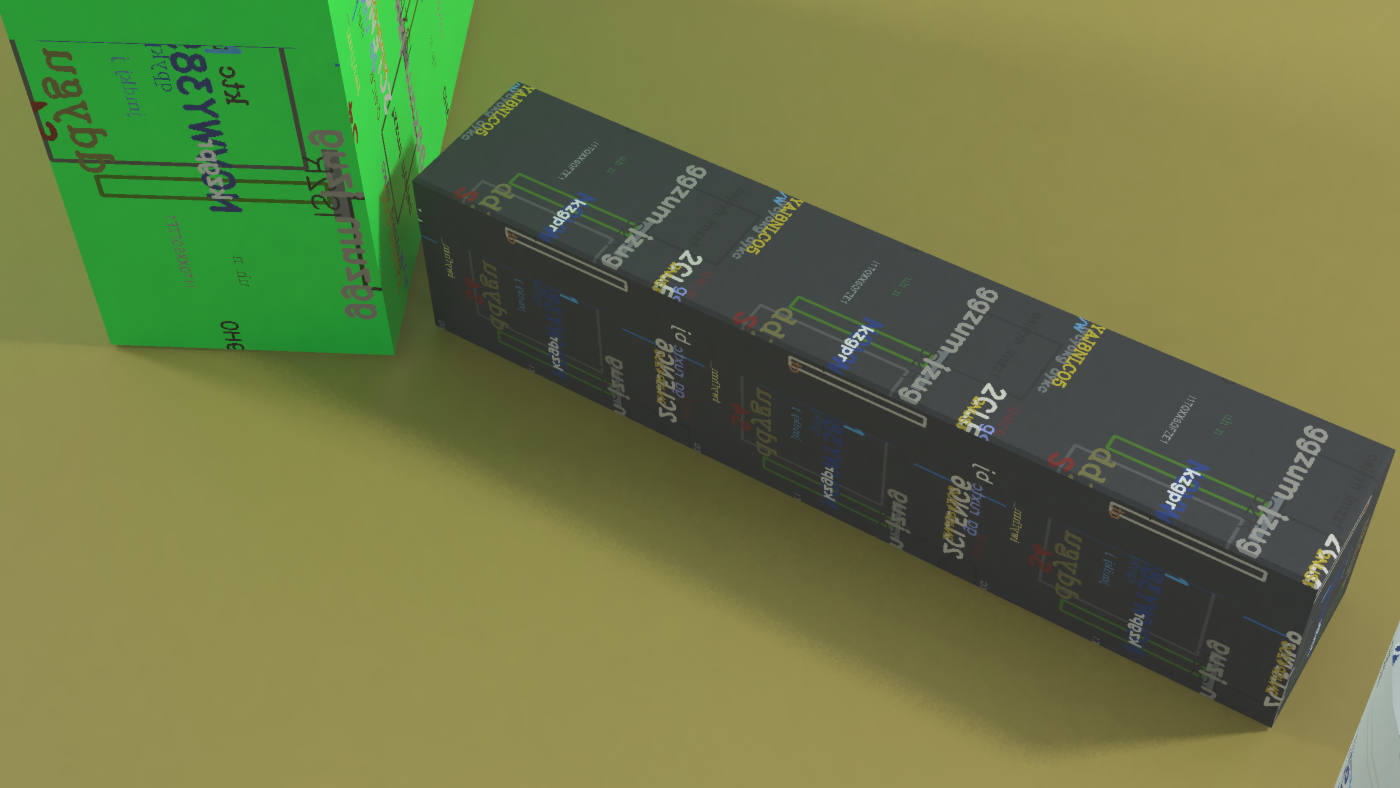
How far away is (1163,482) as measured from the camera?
1.223 ft

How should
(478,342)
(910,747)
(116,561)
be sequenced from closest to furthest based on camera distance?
(910,747)
(116,561)
(478,342)

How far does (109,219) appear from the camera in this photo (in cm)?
43.2

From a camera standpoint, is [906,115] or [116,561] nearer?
[116,561]

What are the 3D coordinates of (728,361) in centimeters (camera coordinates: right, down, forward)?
(0.6, -0.6, 41.0)

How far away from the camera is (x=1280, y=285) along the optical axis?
1.532ft

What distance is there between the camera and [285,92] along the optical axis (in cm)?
40.3

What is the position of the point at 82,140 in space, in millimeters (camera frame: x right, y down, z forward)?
(-122, -50, 416)

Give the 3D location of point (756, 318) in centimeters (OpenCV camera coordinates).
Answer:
(1.1, -1.4, 40.2)

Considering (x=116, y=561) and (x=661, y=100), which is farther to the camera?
(x=661, y=100)

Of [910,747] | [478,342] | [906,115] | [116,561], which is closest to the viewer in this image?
[910,747]

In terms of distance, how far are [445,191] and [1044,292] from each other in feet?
0.445

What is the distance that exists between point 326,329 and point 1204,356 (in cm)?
18.9

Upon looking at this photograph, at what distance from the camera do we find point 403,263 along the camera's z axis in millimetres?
463

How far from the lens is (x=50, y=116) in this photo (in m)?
0.411

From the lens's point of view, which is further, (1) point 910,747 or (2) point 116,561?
(2) point 116,561

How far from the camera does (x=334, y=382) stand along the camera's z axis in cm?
45.3

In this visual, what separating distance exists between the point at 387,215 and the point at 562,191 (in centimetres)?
4.2

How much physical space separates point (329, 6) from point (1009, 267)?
0.168 meters

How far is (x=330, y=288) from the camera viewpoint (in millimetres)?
442

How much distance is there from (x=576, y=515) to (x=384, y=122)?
0.300 feet

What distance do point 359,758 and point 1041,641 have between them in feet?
0.431

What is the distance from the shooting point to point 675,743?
0.391 meters
